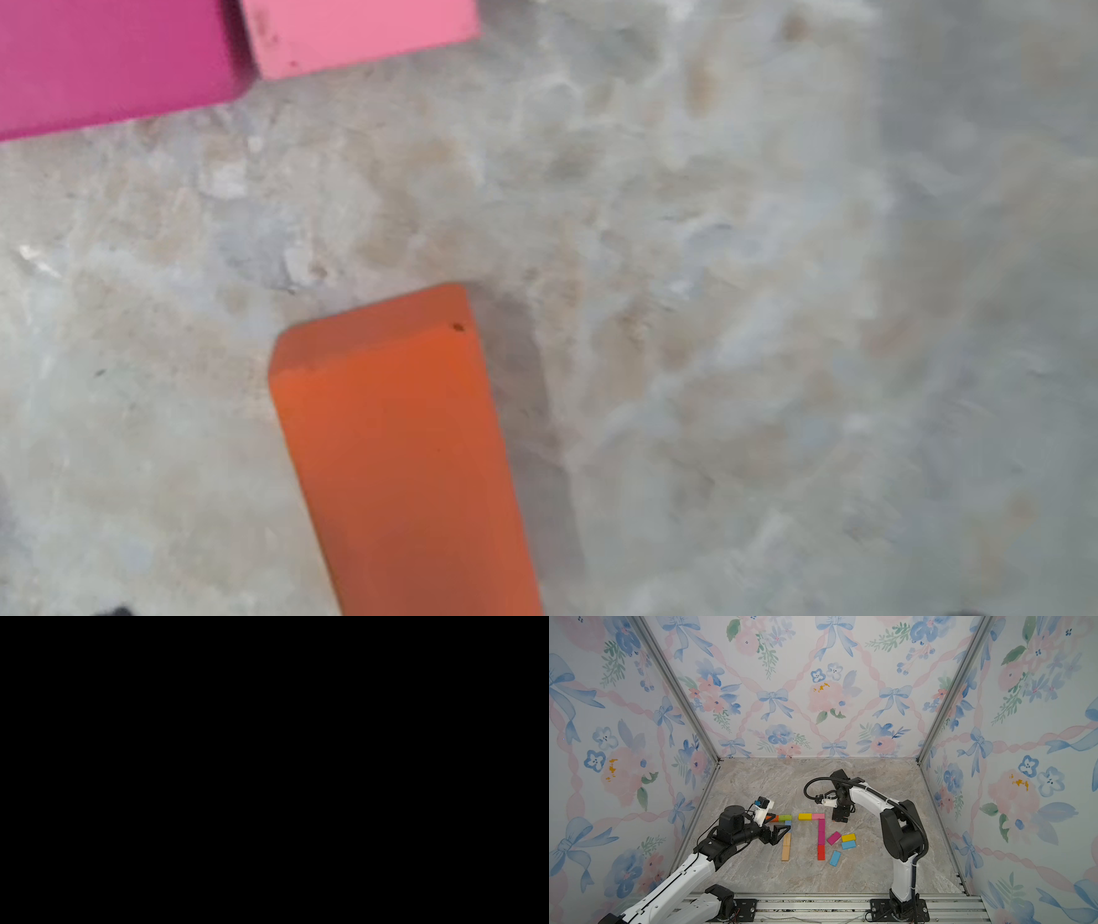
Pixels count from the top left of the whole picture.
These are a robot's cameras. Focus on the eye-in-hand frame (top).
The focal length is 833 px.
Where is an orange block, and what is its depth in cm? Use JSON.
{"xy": [409, 502], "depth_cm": 12.2}
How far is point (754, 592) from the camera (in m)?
0.16
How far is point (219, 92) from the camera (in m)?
0.10
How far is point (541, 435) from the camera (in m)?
0.14
